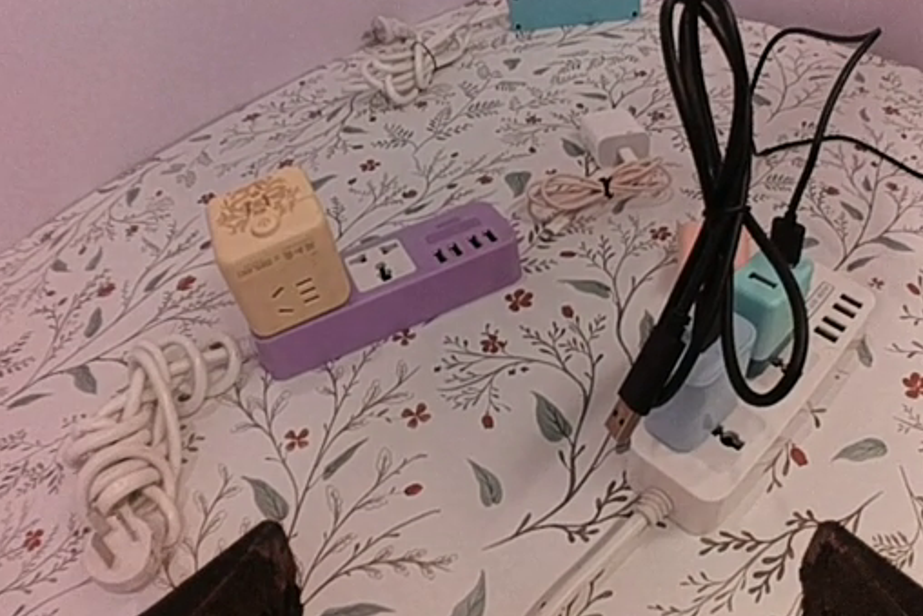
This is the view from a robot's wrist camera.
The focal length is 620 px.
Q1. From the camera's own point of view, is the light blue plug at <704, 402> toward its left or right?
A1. right

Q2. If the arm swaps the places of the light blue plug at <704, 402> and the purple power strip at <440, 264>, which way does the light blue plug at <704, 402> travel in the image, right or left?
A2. left

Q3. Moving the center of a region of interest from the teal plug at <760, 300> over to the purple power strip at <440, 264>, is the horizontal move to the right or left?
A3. left

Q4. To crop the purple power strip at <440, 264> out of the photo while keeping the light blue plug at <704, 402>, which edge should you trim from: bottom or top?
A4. top

